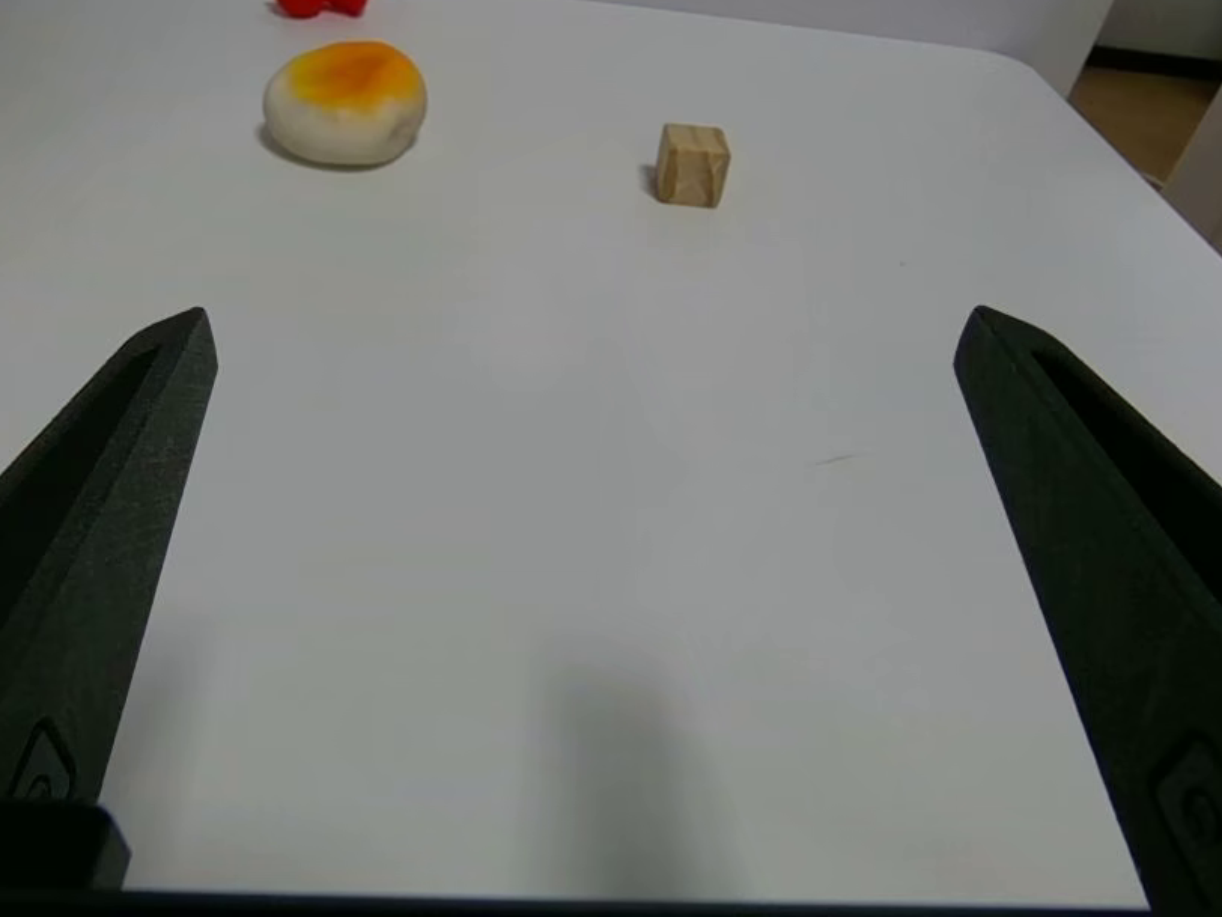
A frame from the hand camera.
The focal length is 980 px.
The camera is 7 inches above the table.
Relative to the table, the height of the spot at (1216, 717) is 5 inches.
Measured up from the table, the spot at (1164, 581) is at 5 inches.
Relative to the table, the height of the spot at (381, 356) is 0 inches.
